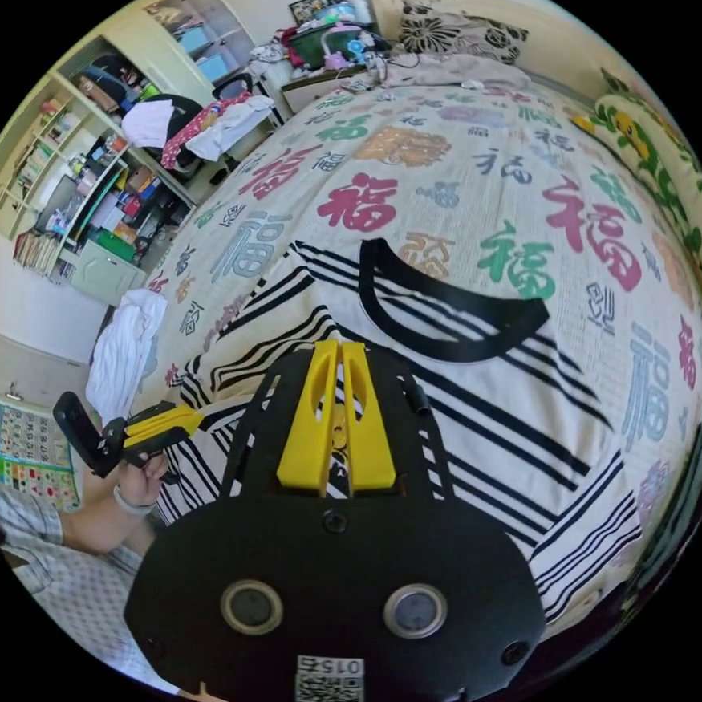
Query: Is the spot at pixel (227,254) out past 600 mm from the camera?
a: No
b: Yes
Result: a: No
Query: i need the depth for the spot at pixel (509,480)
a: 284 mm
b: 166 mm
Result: b: 166 mm
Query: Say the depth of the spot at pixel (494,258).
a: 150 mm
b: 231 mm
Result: b: 231 mm
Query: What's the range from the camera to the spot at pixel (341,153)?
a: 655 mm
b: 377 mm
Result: b: 377 mm
